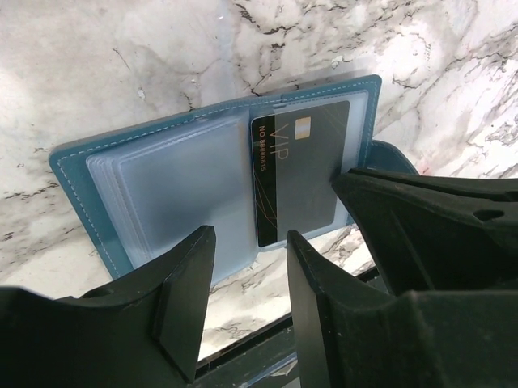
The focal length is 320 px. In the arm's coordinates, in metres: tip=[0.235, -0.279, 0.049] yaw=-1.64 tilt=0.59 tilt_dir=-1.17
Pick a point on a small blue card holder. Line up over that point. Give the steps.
Small blue card holder: at (222, 178)
Where the gripper would land: (228, 214)
Gap right in the image ≈ -0.002 m
Gap up in the image ≈ 0.023 m
Image right, in the arm's axes = (cos(yaw), sin(yaw)) = (cos(-1.64), sin(-1.64)) = (-0.069, -0.998)
Image up, in the arm's axes = (-sin(yaw), cos(yaw)) = (0.998, -0.069)
Move = gap right * image right + gap up * image up = -0.002 * (-0.069, -0.998) + 0.023 * (0.998, -0.069) = (0.023, 0.000) m
Goal = tip + move = (0.235, -0.279) + (0.023, 0.000) = (0.258, -0.279) m
Length of the move = sqrt(0.023^2 + 0.000^2) = 0.023 m
Lined up already (within 0.02 m)? 0.023 >= 0.02, so no
